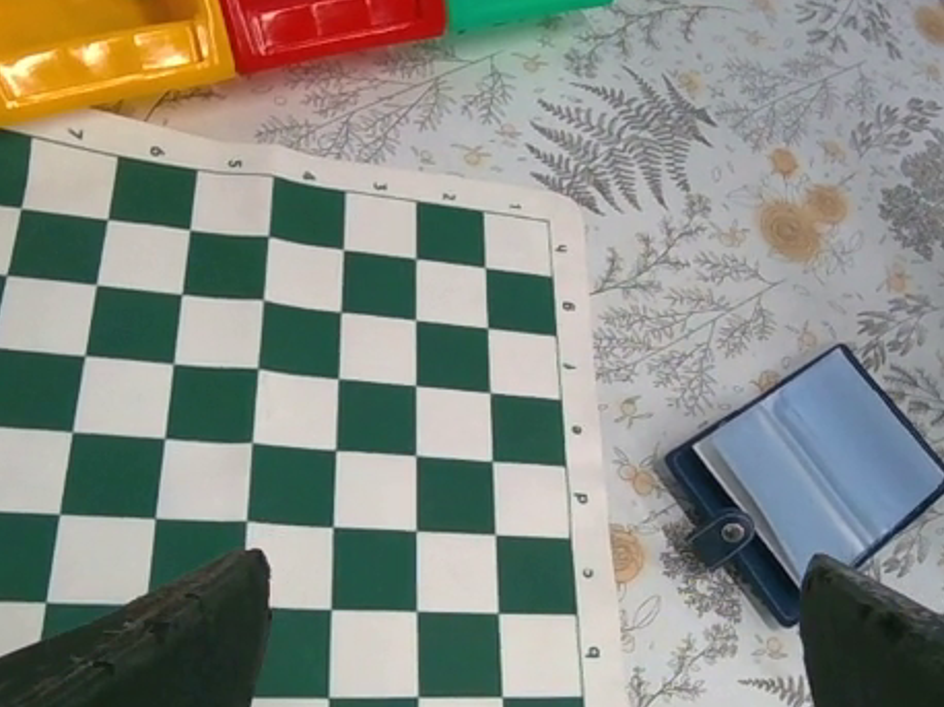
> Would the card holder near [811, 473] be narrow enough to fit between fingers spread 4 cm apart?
no
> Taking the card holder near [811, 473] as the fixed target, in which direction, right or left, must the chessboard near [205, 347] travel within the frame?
right
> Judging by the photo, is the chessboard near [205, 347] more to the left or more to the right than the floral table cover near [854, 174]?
left
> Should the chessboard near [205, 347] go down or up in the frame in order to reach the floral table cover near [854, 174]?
up
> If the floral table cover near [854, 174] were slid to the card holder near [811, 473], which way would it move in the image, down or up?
down
